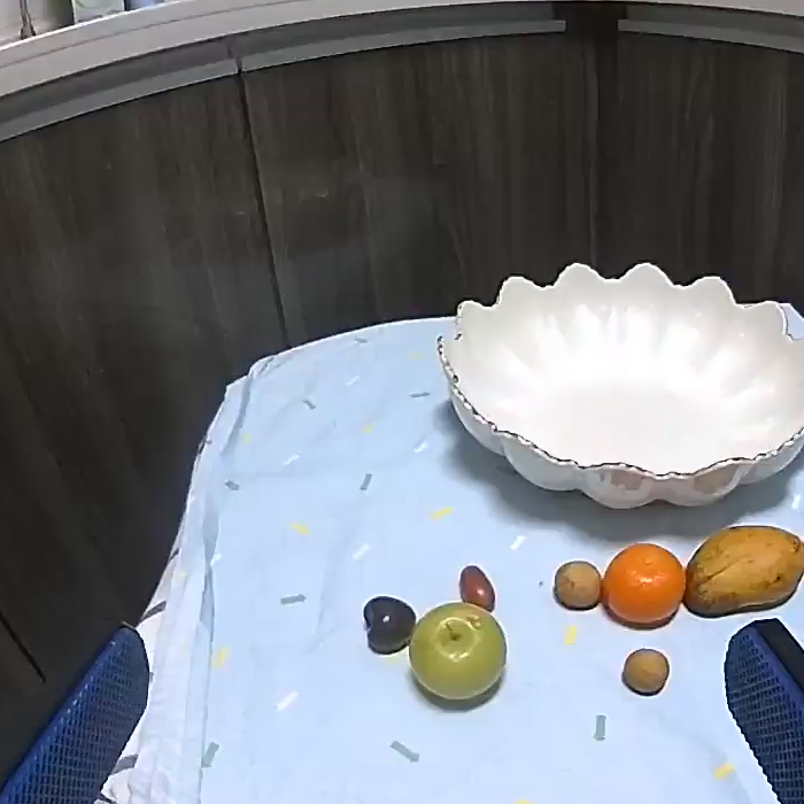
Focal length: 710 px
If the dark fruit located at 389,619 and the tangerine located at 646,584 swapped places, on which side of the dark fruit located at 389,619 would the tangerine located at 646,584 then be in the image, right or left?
left

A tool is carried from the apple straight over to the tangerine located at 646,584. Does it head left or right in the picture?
right

